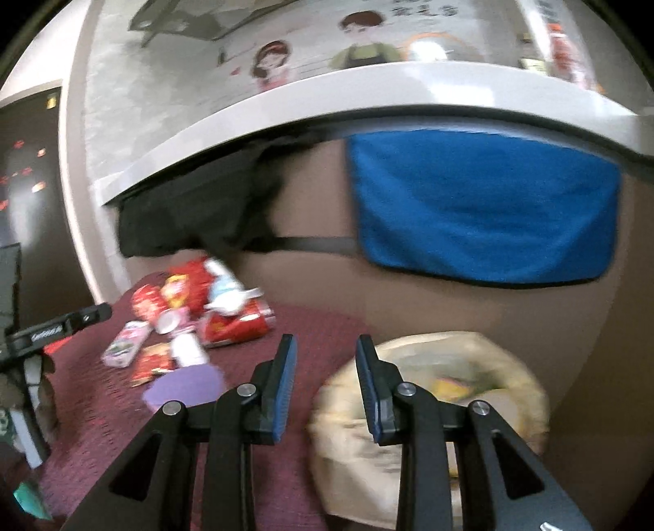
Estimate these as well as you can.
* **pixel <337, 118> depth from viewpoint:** 256 mm
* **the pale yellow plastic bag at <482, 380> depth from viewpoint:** 245 mm
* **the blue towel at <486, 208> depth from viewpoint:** 224 mm
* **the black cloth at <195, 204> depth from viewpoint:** 369 mm
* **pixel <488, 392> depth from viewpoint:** 211 mm
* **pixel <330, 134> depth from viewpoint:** 278 mm
